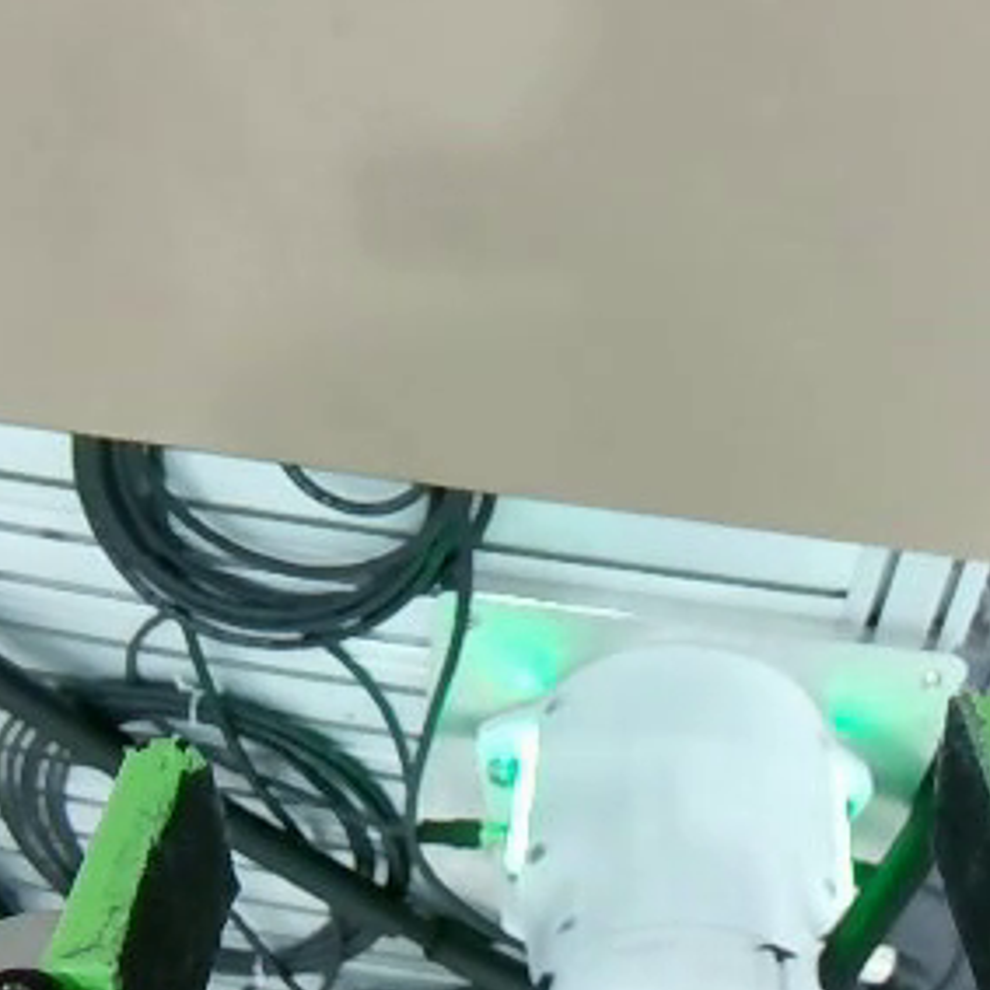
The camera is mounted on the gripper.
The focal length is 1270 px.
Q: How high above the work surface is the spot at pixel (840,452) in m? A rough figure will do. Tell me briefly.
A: It's 0.00 m up.
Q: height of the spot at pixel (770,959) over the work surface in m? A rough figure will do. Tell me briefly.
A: It's 0.02 m up.
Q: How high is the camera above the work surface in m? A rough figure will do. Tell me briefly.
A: The camera is at 0.30 m.
